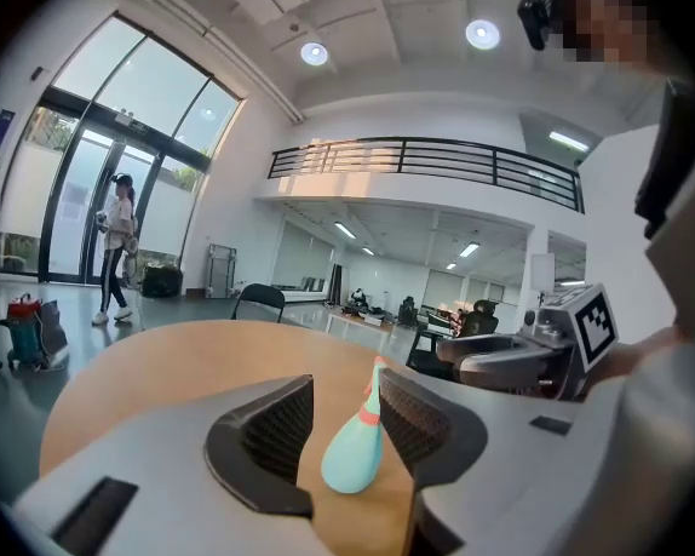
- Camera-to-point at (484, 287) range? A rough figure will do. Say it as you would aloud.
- seventeen feet
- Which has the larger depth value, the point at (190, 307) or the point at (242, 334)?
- the point at (190, 307)
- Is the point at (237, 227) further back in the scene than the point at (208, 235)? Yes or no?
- yes
